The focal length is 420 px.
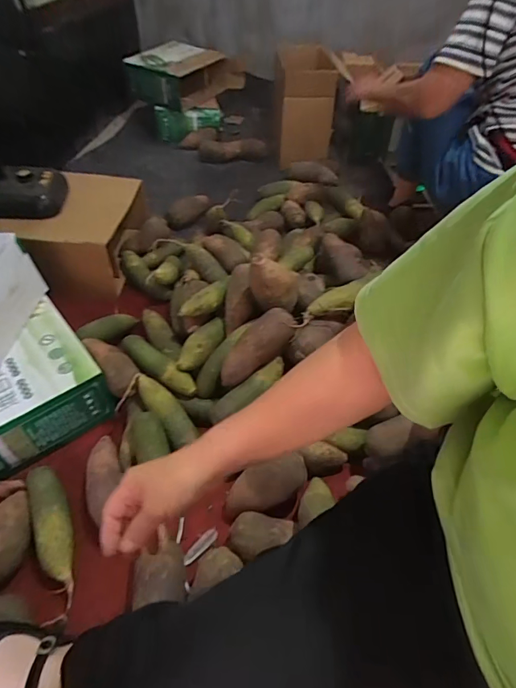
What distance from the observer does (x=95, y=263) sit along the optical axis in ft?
3.498

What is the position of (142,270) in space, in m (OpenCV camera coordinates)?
(-0.314, -0.199, 1.149)

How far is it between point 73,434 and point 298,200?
1050 millimetres

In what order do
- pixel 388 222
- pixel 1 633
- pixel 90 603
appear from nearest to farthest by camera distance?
pixel 1 633
pixel 90 603
pixel 388 222

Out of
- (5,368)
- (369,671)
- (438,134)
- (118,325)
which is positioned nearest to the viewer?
(369,671)

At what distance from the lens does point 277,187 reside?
1.478 meters

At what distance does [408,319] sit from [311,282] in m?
0.741

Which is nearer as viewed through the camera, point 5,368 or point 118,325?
point 5,368

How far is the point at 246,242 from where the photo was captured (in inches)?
44.49

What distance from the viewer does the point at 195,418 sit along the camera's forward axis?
0.845 meters

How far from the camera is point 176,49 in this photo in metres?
1.818

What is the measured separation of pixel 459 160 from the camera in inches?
38.71

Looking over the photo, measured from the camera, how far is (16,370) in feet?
2.575

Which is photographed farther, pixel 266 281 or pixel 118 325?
pixel 118 325

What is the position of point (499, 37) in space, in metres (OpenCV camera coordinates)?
(0.465, -0.590, 0.814)

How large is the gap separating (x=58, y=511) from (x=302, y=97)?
1.525 m

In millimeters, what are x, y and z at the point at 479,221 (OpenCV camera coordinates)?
(122, -68, 234)

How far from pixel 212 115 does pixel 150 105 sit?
274 millimetres

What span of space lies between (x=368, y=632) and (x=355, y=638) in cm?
1.7

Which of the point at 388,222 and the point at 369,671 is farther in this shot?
the point at 388,222

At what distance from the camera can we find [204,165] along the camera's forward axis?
1763mm

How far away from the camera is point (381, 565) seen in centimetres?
37.1

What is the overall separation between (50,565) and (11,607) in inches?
2.79
